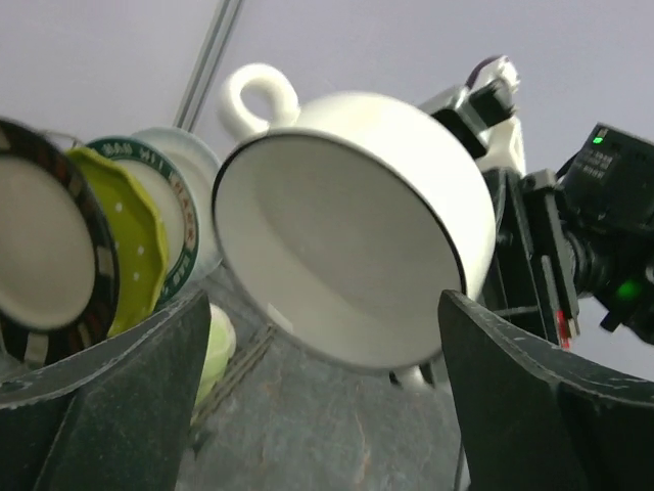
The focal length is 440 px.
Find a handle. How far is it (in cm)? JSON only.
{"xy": [259, 77], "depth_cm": 15.6}
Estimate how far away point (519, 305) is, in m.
0.230
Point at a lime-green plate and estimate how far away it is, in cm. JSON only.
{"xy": [130, 209], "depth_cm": 41.8}
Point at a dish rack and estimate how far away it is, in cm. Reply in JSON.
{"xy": [255, 332], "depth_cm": 62.8}
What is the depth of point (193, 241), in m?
0.485
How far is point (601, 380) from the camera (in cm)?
7.7
